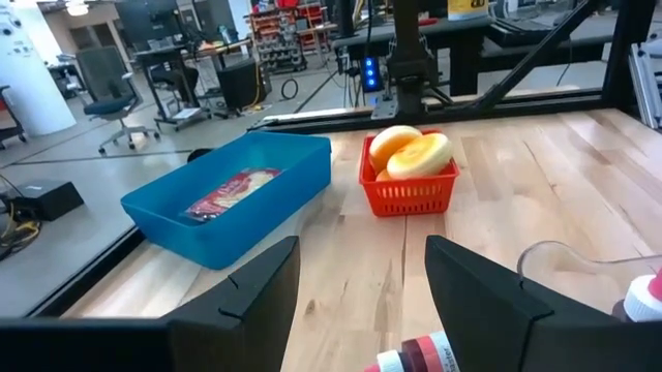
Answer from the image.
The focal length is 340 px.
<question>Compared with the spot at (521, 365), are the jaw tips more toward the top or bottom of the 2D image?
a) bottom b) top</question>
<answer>b</answer>
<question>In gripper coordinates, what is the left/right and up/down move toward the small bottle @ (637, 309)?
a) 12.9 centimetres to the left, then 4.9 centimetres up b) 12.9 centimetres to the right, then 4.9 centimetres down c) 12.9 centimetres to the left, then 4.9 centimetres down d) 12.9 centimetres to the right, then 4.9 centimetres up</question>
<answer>b</answer>
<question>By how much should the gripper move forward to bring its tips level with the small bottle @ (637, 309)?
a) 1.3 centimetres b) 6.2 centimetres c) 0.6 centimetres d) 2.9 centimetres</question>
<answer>d</answer>
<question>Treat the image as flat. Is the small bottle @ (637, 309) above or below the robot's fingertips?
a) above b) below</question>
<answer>b</answer>
